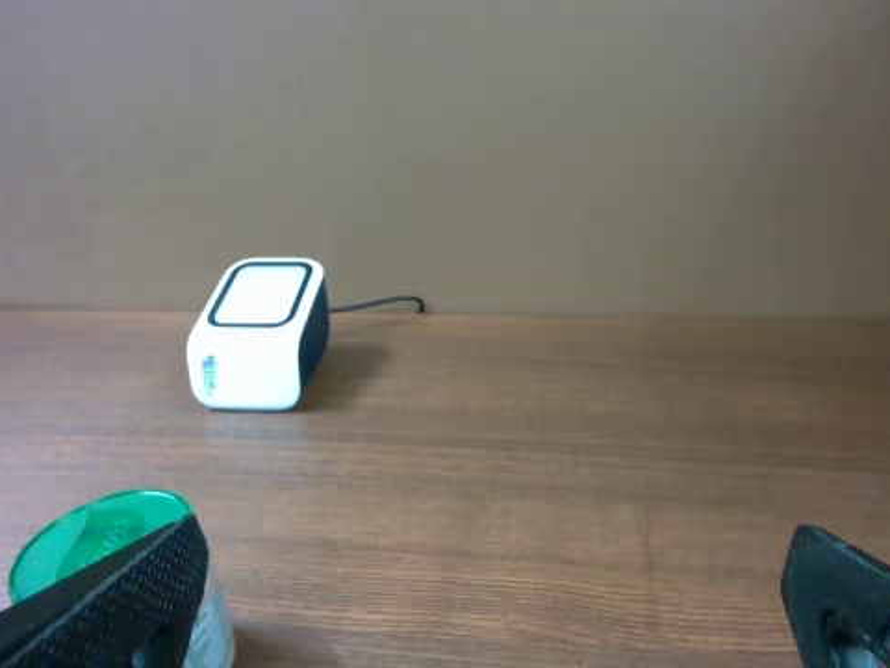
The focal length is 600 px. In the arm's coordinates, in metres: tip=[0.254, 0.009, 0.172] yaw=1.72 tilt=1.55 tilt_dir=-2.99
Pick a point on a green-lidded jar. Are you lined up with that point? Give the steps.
Green-lidded jar: at (123, 516)
Where the gripper would land, going straight down: below the image
Gap right in the image: about -0.158 m
Gap up in the image: about 0.121 m
Image right, in the arm's axes = (cos(yaw), sin(yaw)) = (cos(1.72), sin(1.72)) = (-0.149, 0.989)
Image up, in the arm's axes = (-sin(yaw), cos(yaw)) = (-0.989, -0.149)
Move = gap right * image right + gap up * image up = -0.158 * (-0.149, 0.989) + 0.121 * (-0.989, -0.149) = (-0.096, -0.174) m
New position = tip + move = (0.254, 0.009) + (-0.096, -0.174) = (0.158, -0.165) m
Distance to move = sqrt((-0.096)^2 + (-0.174)^2) = 0.199 m
Lined up (within 0.02 m)? 0.199 >= 0.02, so no
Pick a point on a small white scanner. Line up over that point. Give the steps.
Small white scanner: at (260, 333)
Where the gripper would land, going straight down: below the image
Gap right in the image: about -0.186 m
Gap up in the image: about 0.348 m
Image right, in the arm's axes = (cos(yaw), sin(yaw)) = (cos(1.72), sin(1.72)) = (-0.149, 0.989)
Image up, in the arm's axes = (-sin(yaw), cos(yaw)) = (-0.989, -0.149)
Move = gap right * image right + gap up * image up = -0.186 * (-0.149, 0.989) + 0.348 * (-0.989, -0.149) = (-0.316, -0.236) m
New position = tip + move = (0.254, 0.009) + (-0.316, -0.236) = (-0.062, -0.227) m
Distance to move = sqrt((-0.316)^2 + (-0.236)^2) = 0.394 m
Lined up already (within 0.02 m)? 0.394 >= 0.02, so no
